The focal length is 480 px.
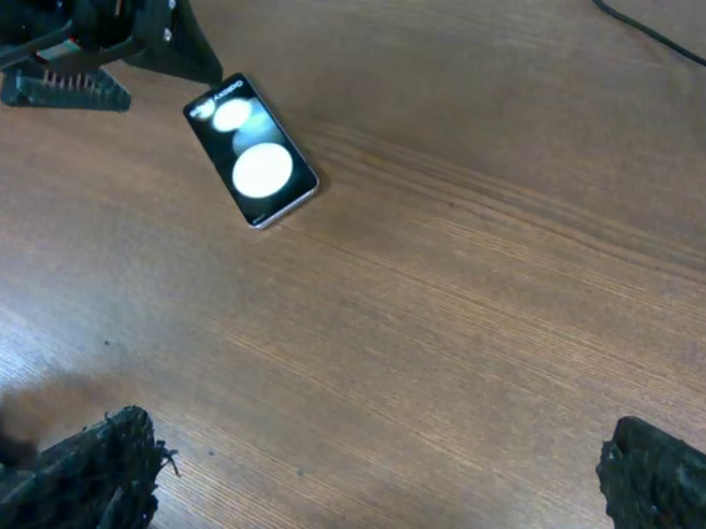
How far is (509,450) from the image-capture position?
315 mm

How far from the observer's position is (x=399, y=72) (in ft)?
1.46

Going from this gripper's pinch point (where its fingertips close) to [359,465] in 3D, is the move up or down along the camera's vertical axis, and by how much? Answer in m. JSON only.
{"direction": "down", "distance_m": 0.106}

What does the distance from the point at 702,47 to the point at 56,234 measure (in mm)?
605

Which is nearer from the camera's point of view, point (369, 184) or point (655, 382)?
point (655, 382)

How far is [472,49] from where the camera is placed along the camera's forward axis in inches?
17.10

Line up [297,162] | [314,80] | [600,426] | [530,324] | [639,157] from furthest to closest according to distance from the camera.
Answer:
[314,80]
[297,162]
[639,157]
[530,324]
[600,426]

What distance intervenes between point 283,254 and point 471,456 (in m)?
0.21

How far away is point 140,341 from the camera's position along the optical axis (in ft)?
1.35

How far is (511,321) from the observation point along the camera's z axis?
343 millimetres

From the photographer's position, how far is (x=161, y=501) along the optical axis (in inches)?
14.20

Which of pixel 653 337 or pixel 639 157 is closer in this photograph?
pixel 653 337

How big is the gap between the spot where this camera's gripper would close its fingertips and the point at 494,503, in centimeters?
26.0

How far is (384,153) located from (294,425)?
235 millimetres

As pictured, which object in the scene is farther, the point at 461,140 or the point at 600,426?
the point at 461,140

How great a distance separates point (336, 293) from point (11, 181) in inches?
14.82

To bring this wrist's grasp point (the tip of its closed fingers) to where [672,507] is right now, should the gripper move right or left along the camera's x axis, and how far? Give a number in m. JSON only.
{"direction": "right", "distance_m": 0.045}

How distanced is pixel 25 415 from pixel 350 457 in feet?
0.92

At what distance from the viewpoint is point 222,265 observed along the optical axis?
41.7 cm

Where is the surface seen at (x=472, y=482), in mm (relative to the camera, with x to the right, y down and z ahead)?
(81, 146, 314)

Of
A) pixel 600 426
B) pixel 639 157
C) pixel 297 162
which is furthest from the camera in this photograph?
pixel 297 162

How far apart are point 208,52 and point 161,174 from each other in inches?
6.99

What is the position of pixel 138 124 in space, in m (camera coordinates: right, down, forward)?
(-0.216, -0.143, 0.498)

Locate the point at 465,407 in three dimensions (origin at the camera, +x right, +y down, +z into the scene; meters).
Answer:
(0.080, 0.101, 0.331)

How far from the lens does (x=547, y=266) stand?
1.148ft

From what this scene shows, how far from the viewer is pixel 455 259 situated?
0.37m

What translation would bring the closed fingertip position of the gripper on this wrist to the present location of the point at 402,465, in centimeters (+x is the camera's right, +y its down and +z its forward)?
(2.8, 10.4, 23.4)
